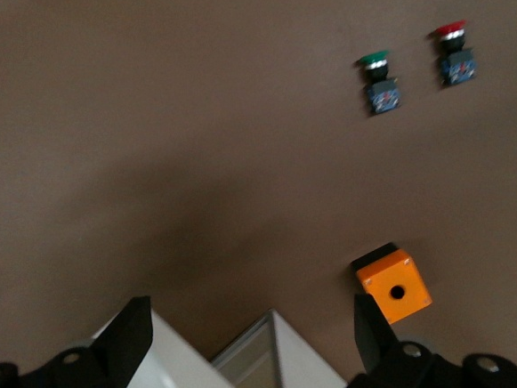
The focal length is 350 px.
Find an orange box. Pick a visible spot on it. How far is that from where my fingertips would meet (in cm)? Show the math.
Where the fingertips would meet: at (253, 301), depth ~ 16.4 cm
Orange box: at (394, 283), depth ~ 47.0 cm
Forward = object depth - fingertip depth = 47.0 - 16.4 = 30.6 cm
Right of the fingertips ~ 17.3 cm
Down from the fingertips ~ 8.8 cm
Total distance = sqrt(forward**2 + right**2 + down**2) = sqrt(30.6**2 + 17.3**2 + 8.8**2) = 36.2 cm
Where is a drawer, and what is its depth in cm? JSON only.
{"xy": [284, 357], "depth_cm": 42.6}
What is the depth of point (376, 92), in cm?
46.2
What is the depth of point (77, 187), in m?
0.49
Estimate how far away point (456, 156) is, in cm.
50.8
